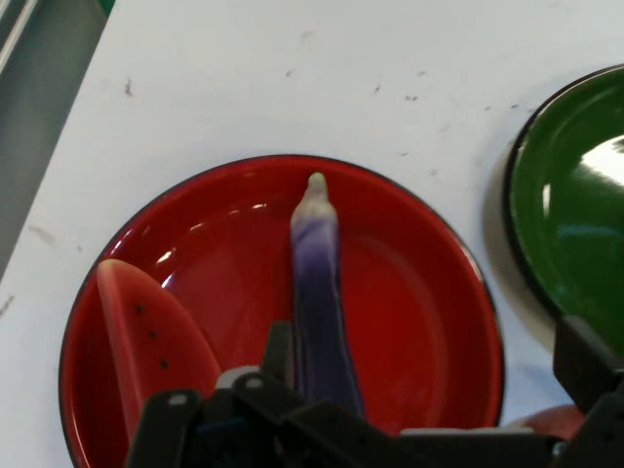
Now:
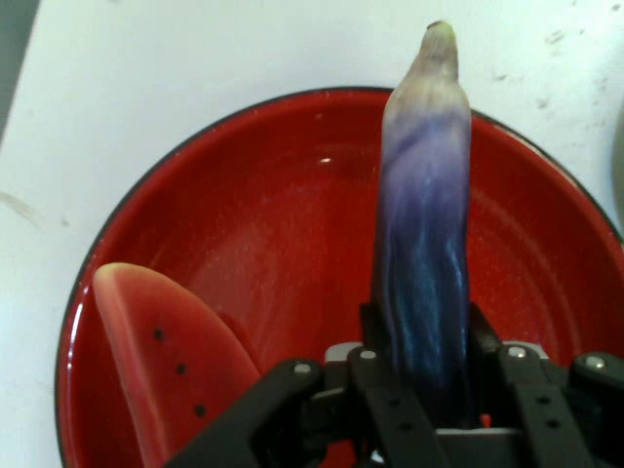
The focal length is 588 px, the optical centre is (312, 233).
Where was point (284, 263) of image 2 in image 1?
[239, 280]
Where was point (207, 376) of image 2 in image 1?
[171, 344]
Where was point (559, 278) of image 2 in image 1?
[435, 292]
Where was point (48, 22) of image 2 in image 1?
[80, 106]
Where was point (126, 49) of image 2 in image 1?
[135, 126]
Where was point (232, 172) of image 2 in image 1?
[205, 212]
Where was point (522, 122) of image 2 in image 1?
[419, 185]
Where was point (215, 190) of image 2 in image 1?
[192, 225]
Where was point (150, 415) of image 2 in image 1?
[128, 358]
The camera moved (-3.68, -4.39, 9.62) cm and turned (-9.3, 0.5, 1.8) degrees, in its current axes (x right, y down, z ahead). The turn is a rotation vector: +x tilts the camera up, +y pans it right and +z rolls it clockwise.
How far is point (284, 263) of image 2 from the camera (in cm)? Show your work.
Match in image 1: (239, 280)
Lens distortion: small
Without the rotation = (239, 280) rotated by (9.3, -0.5, -1.8) degrees = (234, 187)
Disparity in y = 187 - 263 = -76 px
Pixels from centre = 187 - 233 = -46 px
Depth = (focal length × move down - pixels from centre × move ahead) / disparity = (588 × (-4.39) - (-46) × 9.62) / (-76) = (-2581.32 - (-442.52)) / (-76) = -2138.8 / (-76) = 28.1 cm
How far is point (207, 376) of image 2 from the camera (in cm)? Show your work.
Match in image 1: (171, 344)
Lens distortion: small
Without the rotation = (171, 344) rotated by (9.3, -0.5, -1.8) degrees = (170, 252)
Disparity in y = 252 - 376 = -124 px
Pixels from centre = 252 - 233 = 19 px
Depth = (focal length × move down - pixels from centre × move ahead) / disparity = (588 × (-4.39) - 19 × 9.62) / (-124) = (-2581.32 - 182.78) / (-124) = -2764.1 / (-124) = 22.3 cm
